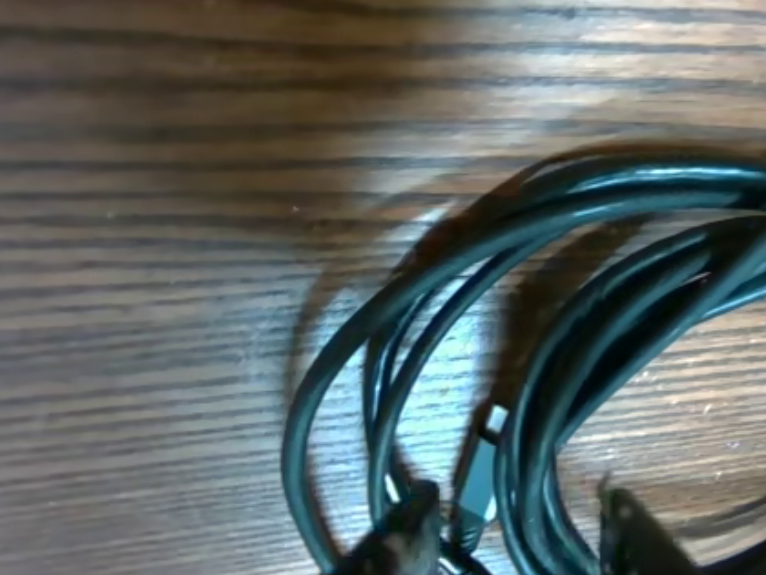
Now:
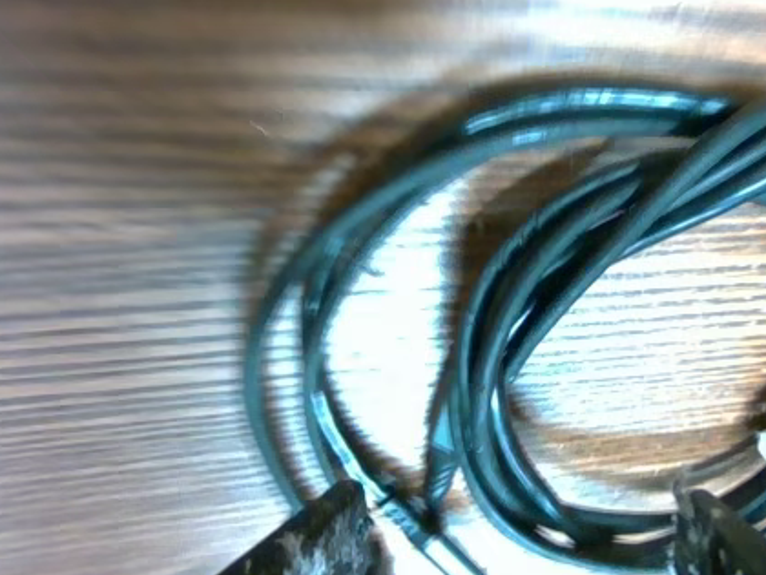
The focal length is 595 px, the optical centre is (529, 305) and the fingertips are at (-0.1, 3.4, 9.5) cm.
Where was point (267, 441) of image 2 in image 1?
[303, 506]
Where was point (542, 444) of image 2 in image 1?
[572, 501]
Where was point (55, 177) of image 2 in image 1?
[82, 263]
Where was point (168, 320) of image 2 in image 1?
[196, 396]
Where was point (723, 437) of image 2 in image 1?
[753, 487]
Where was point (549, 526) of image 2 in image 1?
out of view
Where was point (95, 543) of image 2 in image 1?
out of view
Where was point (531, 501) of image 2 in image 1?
[573, 563]
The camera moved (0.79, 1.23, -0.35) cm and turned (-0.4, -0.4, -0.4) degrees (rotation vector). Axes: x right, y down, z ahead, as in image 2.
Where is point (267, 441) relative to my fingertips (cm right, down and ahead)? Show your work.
In image 1: (303, 506)
Lens distortion: small
With the camera's turn undone = (303, 506) rotated by (0.4, 0.4, 0.4) degrees = (307, 499)
Shift in y = 499 - 441 = 58 px
Pixels from centre = 499 - 305 = 194 px
Depth = (focal length * move down - pixels from centre * move ahead) / shift = (595 * 1.23 - 194 * (-0.35)) / 58 = (731.85 - (-67.9)) / 58 = 799.75 / 58 = 13.8 cm
Right of the camera = (x - centre x) * depth / focal length = (267 - 529) * 13.8 / 595 = -6.1 cm
Down from the camera = (y - centre y) * depth / focal length = (441 - 305) * 13.8 / 595 = 3.2 cm
Offset = (right, down, depth) - fingertips = (-6.1, 3.2, 13.8) - (-0.1, 3.4, 9.5) = (-6.0, -0.2, 4.3) cm
If I closed now, would that point be between the fingertips? no
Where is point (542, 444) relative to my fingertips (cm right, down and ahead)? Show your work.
In image 1: (572, 501)
Lens distortion: small
With the camera's turn undone = (572, 501) rotated by (0.4, 0.4, 0.4) degrees = (575, 497)
Shift in y = 497 - 444 = 53 px
Pixels from centre = 497 - 305 = 192 px
Depth = (focal length * move down - pixels from centre * move ahead) / shift = (595 * 1.23 - 192 * (-0.35)) / 53 = (731.85 - (-67.2)) / 53 = 799.05 / 53 = 15.1 cm
Right of the camera = (x - centre x) * depth / focal length = (542 - 529) * 15.1 / 595 = 0.3 cm
Down from the camera = (y - centre y) * depth / focal length = (444 - 305) * 15.1 / 595 = 3.5 cm
Offset = (right, down, depth) - fingertips = (0.3, 3.5, 15.1) - (-0.1, 3.4, 9.5) = (0.4, 0.1, 5.6) cm
If I closed now, would that point be between the fingertips? no
